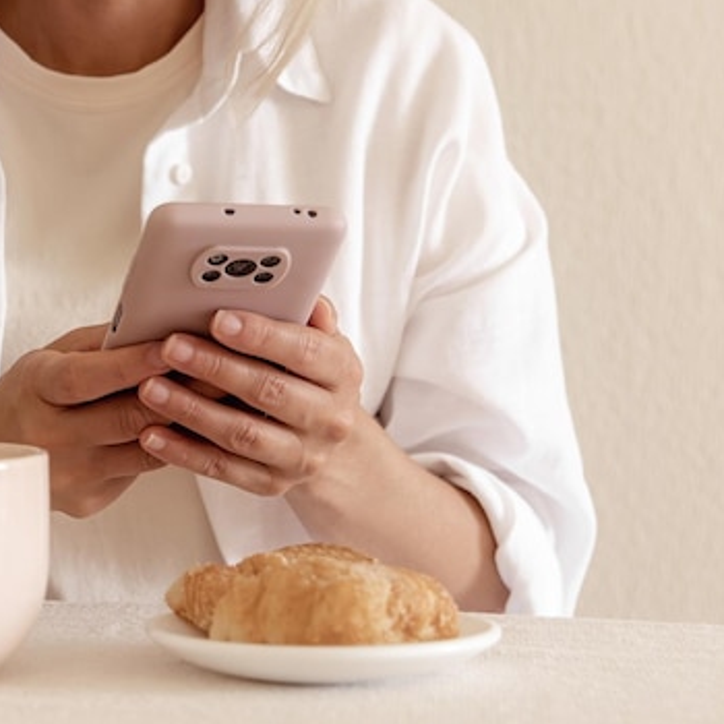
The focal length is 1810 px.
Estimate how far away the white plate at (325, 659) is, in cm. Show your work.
Edge pixels: (153, 639), (499, 639)
Real span ≈ 12.3 cm
Span in the image = 499 − 153 = 346 px
Distance from the camera = focal length × real span ÷ span in the image = 1810 × 12.3 ÷ 346 = 64.3 cm
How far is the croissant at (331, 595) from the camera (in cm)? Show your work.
Edge pixels: (166, 597), (453, 599)
Real span ≈ 10.5 cm
Span in the image = √((453 − 166)² + (599 − 597)²) = 287 px
Distance from the camera = focal length × real span ÷ span in the image = 1810 × 10.5 ÷ 287 = 66.2 cm
